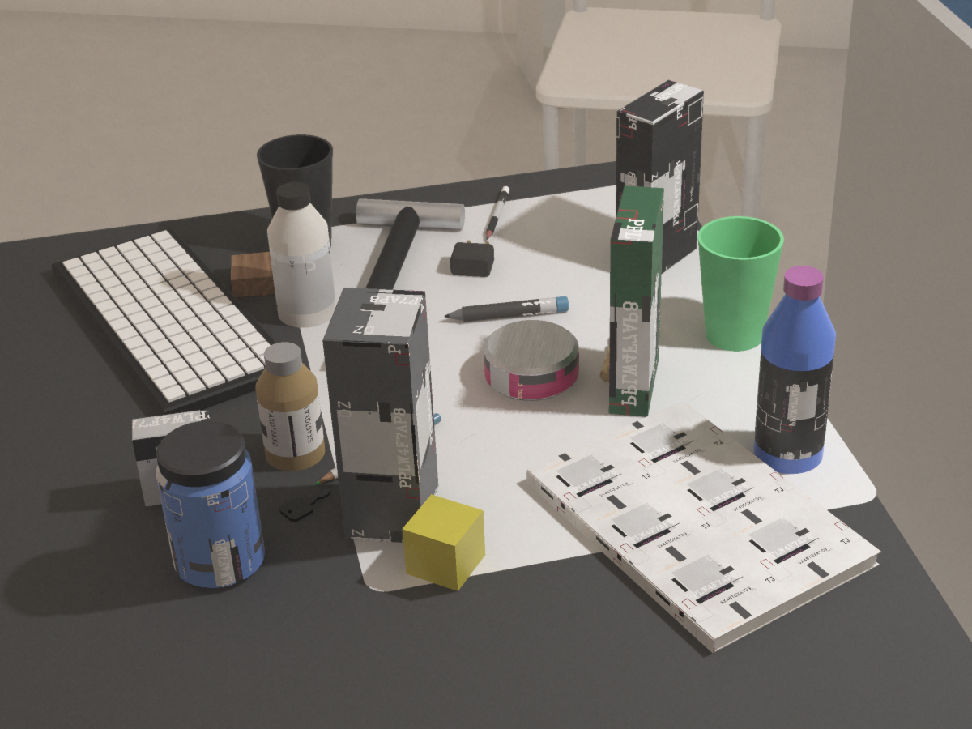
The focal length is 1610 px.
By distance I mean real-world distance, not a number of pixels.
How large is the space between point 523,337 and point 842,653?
1.410ft

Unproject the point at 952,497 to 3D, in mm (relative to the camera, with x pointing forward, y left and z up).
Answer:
(1689, -488, -139)

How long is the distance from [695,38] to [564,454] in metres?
2.010

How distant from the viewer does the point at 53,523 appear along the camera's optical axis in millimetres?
1312

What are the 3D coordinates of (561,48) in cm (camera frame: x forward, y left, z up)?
(316.9, -14.9, 62.1)

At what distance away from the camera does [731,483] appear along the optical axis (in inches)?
51.20

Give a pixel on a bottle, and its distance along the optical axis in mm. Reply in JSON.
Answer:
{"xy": [795, 377], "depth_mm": 1274}

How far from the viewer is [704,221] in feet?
11.512

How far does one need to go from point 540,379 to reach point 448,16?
313.0 cm

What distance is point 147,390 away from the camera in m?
1.438

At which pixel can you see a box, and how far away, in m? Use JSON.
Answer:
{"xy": [381, 409], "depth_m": 1.202}

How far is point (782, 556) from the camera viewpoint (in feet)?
4.023

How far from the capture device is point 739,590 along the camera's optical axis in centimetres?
119.7

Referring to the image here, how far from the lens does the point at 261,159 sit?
1.601m

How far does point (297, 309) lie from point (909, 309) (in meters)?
0.663

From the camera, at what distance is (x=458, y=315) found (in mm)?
1526

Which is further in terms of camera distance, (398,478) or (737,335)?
(737,335)

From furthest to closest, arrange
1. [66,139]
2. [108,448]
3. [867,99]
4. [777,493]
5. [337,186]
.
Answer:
[66,139], [337,186], [867,99], [108,448], [777,493]

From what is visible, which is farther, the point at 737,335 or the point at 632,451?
the point at 737,335
